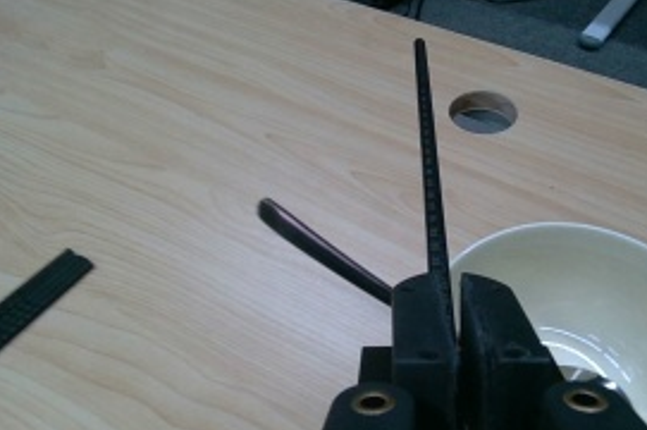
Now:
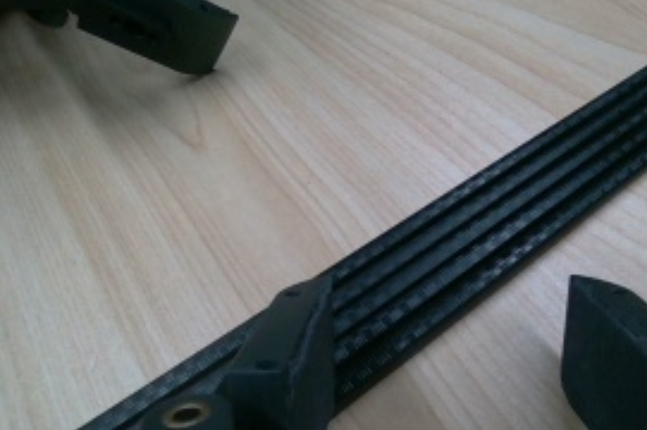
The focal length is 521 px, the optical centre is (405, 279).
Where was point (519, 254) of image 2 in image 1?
out of view
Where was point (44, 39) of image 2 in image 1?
out of view
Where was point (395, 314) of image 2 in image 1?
out of view
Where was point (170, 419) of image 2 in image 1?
on the gripper
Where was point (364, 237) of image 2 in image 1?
out of view
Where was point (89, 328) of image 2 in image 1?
out of view
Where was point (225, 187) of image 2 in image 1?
out of view
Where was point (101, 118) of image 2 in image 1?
out of view
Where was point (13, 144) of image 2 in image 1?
out of view
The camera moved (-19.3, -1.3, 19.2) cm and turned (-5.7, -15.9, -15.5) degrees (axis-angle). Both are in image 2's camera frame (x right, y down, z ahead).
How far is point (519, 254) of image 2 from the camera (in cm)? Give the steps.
Same point in image 1: out of view, so can't triangulate
Estimated depth ≈ 12.2 cm
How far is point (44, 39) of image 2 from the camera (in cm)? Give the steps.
Same point in image 1: out of view, so can't triangulate
Estimated depth ≈ 19.5 cm
